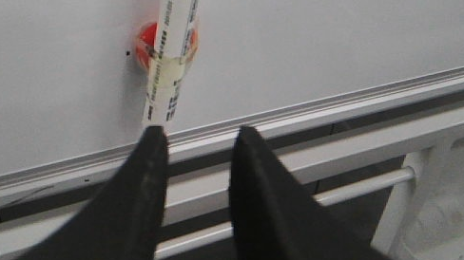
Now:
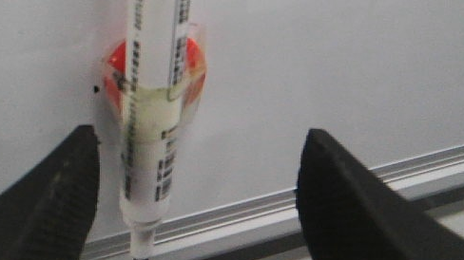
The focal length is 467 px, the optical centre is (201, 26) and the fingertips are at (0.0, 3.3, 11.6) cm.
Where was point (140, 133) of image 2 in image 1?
[161, 82]
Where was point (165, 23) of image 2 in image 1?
[182, 22]
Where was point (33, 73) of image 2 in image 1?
[93, 44]
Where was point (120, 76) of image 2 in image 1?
[150, 48]
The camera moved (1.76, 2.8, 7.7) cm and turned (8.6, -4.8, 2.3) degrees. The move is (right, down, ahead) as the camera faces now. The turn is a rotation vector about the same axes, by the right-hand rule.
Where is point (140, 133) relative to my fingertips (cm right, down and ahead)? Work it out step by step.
In image 1: (161, 82)
Lens distortion: small
Corrected for the turn = (161, 82) rotated by (-8.6, 4.8, -2.3) degrees = (203, 155)
Parallax in x = 203 - 140 = 63 px
Pixels from centre = 203 - 201 = 2 px
Depth = (focal length * move right - pixels from centre * move ahead) / parallax = (467 * 1.76 - 2 * 7.7) / 63 = (821.92 - 15.4) / 63 = 806.52 / 63 = 12.8 cm
Right of the camera = (x - centre x) * depth / focal length = (140 - 201) * 12.8 / 467 = -1.7 cm
Down from the camera = (y - centre y) * depth / focal length = (133 - 26) * 12.8 / 467 = 2.9 cm
Offset = (right, down, depth) - fingertips = (-1.7, 2.9, 12.8) - (0.0, 3.3, 11.6) = (-1.7, -0.4, 1.2) cm
Is that point where the fingertips would close? maybe
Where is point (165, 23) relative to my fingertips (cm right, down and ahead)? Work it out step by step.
In image 1: (182, 22)
Lens distortion: small
Corrected for the turn = (182, 22) rotated by (-8.6, 4.8, -2.3) degrees = (222, 93)
Parallax in y = 93 - 23 = 70 px
Pixels from centre = 93 - 26 = 67 px
Depth = (focal length * move down - pixels from centre * move ahead) / parallax = (467 * 2.8 - 67 * 7.7) / 70 = (1307.6 - 515.9) / 70 = 791.7 / 70 = 11.3 cm
Right of the camera = (x - centre x) * depth / focal length = (165 - 201) * 11.3 / 467 = -0.9 cm
Down from the camera = (y - centre y) * depth / focal length = (23 - 26) * 11.3 / 467 = -0.1 cm
Offset = (right, down, depth) - fingertips = (-0.9, -0.1, 11.3) - (0.0, 3.3, 11.6) = (-0.9, -3.4, -0.3) cm
Is that point where the fingertips would close? no
